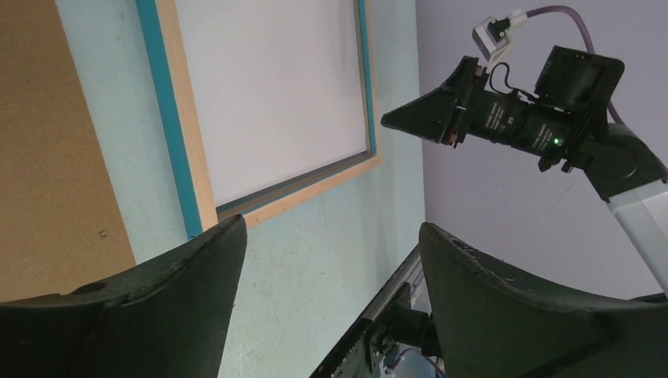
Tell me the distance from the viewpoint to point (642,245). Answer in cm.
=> 36.7 centimeters
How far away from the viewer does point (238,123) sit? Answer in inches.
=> 11.9 inches
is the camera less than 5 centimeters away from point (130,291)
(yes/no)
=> no
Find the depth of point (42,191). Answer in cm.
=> 18.1 centimeters
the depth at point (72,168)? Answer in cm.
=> 19.2 centimeters
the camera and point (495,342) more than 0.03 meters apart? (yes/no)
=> yes
